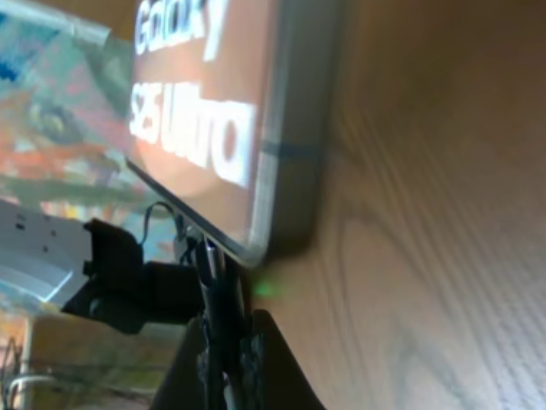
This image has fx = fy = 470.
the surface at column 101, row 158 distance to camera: 107.1 cm.
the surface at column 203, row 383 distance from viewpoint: 7.0 cm.
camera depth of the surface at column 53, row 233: 38.2 cm.
